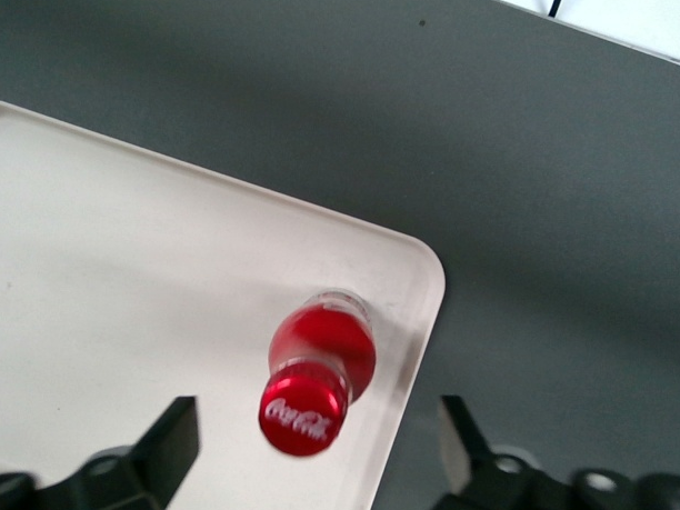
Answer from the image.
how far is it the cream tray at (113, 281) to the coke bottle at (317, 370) 8.4 inches
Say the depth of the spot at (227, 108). 12.3 inches
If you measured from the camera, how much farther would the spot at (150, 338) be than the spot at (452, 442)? 7.6 inches
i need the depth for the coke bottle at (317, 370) 6.7 inches
